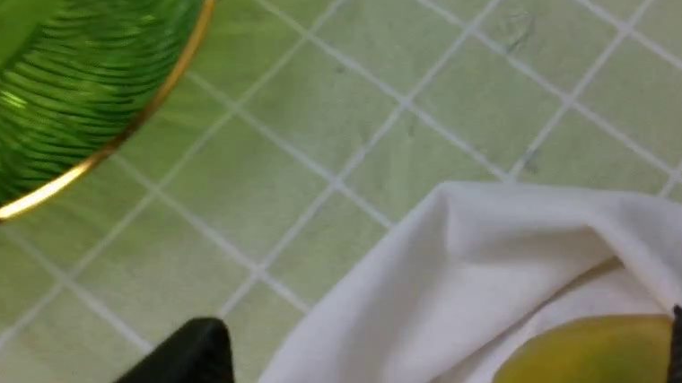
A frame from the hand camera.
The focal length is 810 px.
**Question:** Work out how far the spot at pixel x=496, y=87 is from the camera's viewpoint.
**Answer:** 29.1 cm

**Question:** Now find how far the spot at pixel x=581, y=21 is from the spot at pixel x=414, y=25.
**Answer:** 6.5 cm

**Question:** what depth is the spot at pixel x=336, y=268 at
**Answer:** 26.8 cm

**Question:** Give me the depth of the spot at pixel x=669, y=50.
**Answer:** 30.0 cm

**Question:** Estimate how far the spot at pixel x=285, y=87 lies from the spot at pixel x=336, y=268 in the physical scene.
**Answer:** 6.7 cm

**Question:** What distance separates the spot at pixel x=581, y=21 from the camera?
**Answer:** 30.2 cm

